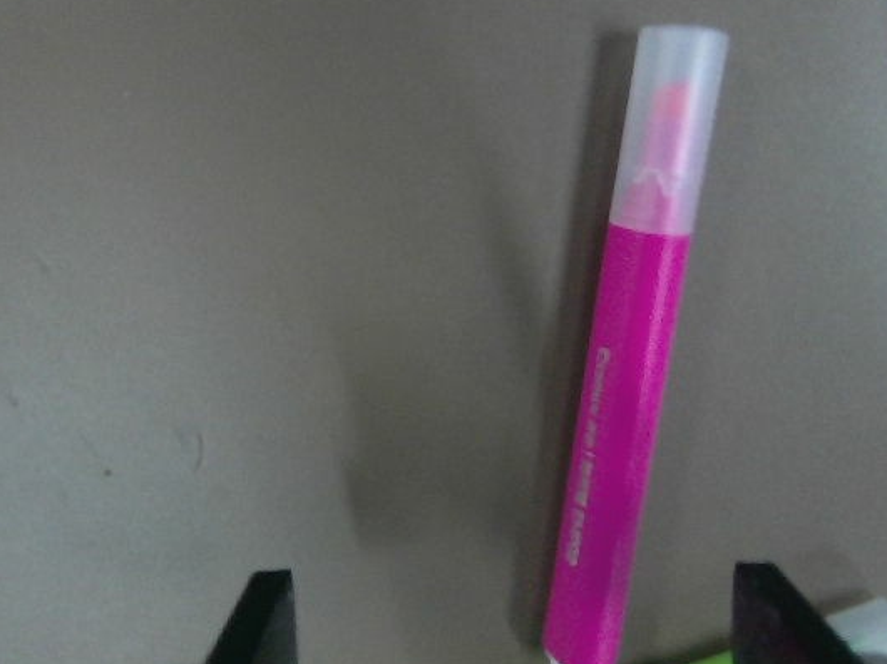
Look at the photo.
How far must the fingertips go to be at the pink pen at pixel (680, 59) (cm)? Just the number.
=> 11
